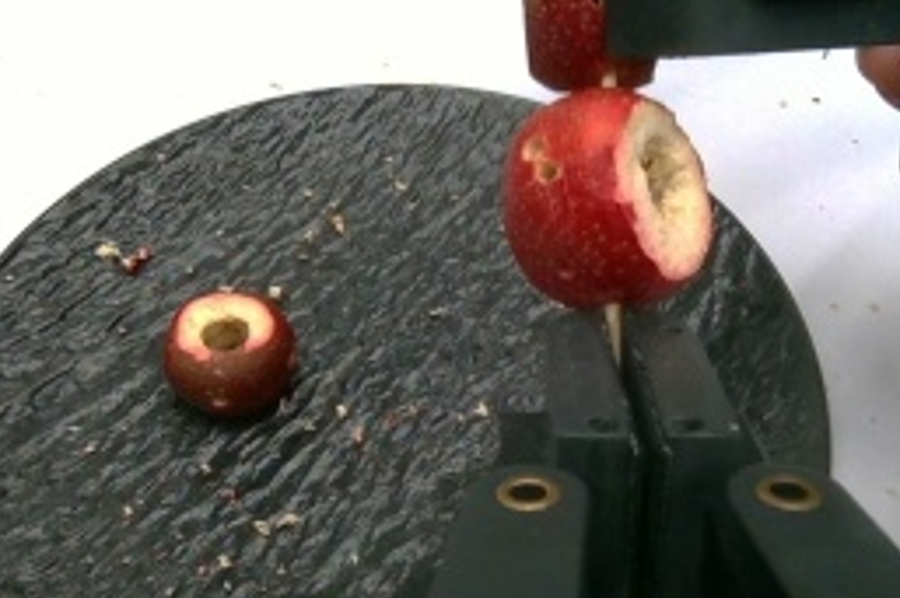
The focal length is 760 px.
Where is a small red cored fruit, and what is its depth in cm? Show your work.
Position in the image: (229, 340)
Endpoints: (166, 353), (295, 353)
Size in the image = 295 - 166 = 129 px
Actual size ≈ 2.9 cm
Depth = focal length * actual size / size in the image = 760 * 2.9 / 129 = 17.1 cm
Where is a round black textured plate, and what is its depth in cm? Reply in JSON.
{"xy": [117, 519], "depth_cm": 16.1}
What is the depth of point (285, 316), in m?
0.187
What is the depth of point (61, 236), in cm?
19.8
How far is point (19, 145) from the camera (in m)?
0.247
